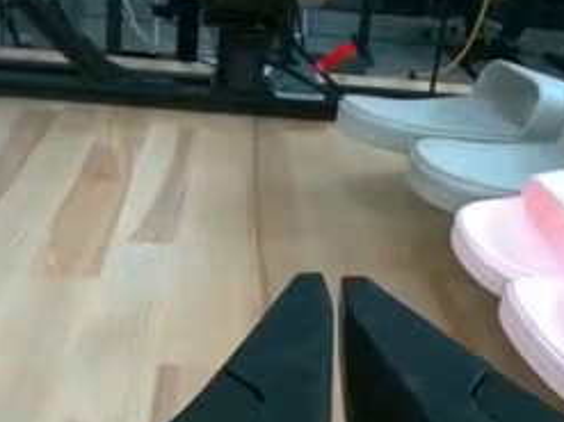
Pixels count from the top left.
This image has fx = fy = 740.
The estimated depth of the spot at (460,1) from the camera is 433.8 cm.
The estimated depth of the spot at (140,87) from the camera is 74.2 cm.
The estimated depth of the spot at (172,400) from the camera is 35.9 cm.
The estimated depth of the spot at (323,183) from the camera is 61.2 cm.
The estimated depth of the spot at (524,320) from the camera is 32.6 cm.
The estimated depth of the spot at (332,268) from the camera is 48.7 cm.
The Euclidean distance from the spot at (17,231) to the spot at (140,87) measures 28.7 cm.
